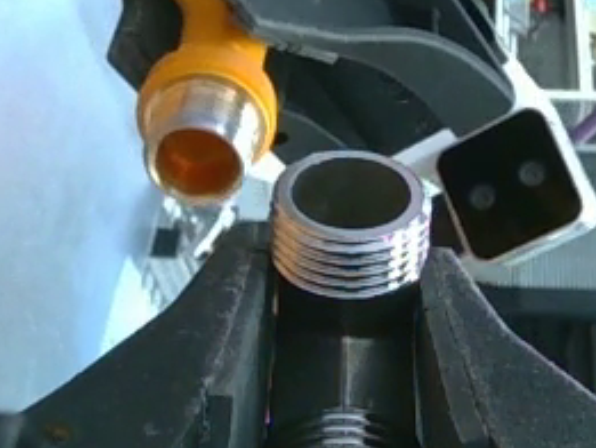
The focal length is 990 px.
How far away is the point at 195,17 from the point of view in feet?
0.676

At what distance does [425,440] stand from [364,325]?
4.7cm

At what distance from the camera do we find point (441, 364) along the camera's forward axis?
0.301 feet

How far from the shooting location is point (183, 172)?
0.186 meters

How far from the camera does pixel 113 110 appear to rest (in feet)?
2.583

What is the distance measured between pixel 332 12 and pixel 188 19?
0.132 feet

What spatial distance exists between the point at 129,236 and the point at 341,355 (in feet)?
2.374

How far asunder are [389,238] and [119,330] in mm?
722

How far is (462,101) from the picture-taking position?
0.281m

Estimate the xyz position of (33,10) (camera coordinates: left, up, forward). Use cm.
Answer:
(17.1, 13.9, 63.8)

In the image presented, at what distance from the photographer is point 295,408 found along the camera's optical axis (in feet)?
0.372

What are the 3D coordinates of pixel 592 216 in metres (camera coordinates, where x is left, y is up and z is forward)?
(-0.094, 0.003, 0.312)

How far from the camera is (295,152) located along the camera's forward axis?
0.949 feet

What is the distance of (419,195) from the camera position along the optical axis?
0.127 m

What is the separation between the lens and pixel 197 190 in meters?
0.185

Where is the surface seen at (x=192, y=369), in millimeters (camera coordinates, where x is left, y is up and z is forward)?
(9, -13, 90)
